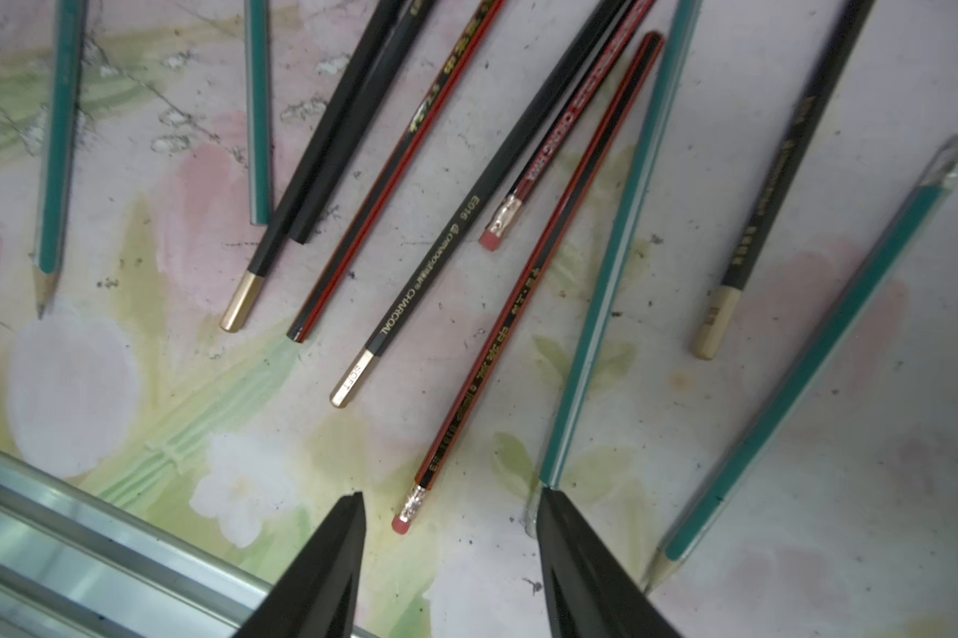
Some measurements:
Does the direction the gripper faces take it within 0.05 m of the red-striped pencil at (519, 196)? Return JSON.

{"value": false}

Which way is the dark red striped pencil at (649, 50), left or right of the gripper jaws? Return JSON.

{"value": "right"}

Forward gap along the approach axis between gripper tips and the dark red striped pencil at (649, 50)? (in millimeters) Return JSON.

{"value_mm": 91}

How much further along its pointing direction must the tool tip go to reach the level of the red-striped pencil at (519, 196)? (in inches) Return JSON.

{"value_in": 2.8}

